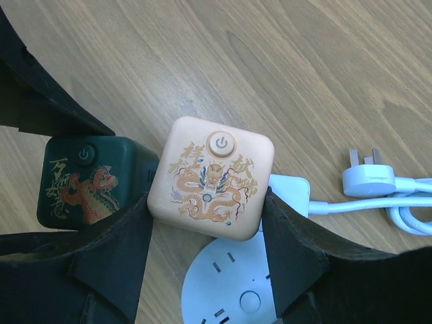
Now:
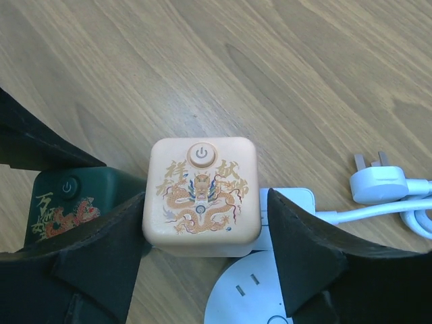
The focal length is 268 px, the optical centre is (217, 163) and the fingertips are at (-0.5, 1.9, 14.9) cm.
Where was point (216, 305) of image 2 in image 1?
[193, 280]
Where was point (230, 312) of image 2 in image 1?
[207, 287]
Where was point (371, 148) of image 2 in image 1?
[358, 146]
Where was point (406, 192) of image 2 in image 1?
[393, 189]
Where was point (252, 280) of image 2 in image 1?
[228, 258]
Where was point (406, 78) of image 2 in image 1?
[398, 81]
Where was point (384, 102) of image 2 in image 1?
[375, 102]
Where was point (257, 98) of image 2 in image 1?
[254, 88]
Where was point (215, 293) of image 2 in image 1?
[193, 269]
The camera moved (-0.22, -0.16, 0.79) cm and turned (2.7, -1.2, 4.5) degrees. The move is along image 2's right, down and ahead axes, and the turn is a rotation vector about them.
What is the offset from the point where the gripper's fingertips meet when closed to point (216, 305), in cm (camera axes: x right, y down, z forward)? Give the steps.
In image 1: (193, 280)
Lens distortion: small
Without the rotation = (193, 280) rotated by (-2.7, 1.2, -4.5) degrees = (208, 297)
Disparity in x = 208 - 216 = -8 px, too small to triangulate
Depth ≈ 18.4 cm
Right of the camera = (x - centre x) × depth / focal length = (216 - 217) × 18.4 / 268 = -0.1 cm
Down from the camera = (y - centre y) × depth / focal length = (305 - 163) × 18.4 / 268 = 9.7 cm
Offset = (right, down, depth) - fingertips = (-0.1, 9.7, 18.4) - (-0.5, 1.9, 14.9) = (0.4, 7.8, 3.5) cm
Between the fingers? no
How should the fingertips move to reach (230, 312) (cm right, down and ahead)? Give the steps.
In image 1: (207, 287)
Lens distortion: small
Without the rotation = (207, 287) rotated by (-2.7, 1.2, -4.5) degrees = (223, 303)
Disparity in y = 303 - 312 = -9 px, too small to triangulate
Depth ≈ 18.2 cm
Right of the camera = (x - centre x) × depth / focal length = (230 - 217) × 18.2 / 268 = 0.9 cm
Down from the camera = (y - centre y) × depth / focal length = (312 - 163) × 18.2 / 268 = 10.1 cm
Offset = (right, down, depth) - fingertips = (0.9, 10.1, 18.2) - (-0.5, 1.9, 14.9) = (1.4, 8.2, 3.3) cm
Between the fingers? no
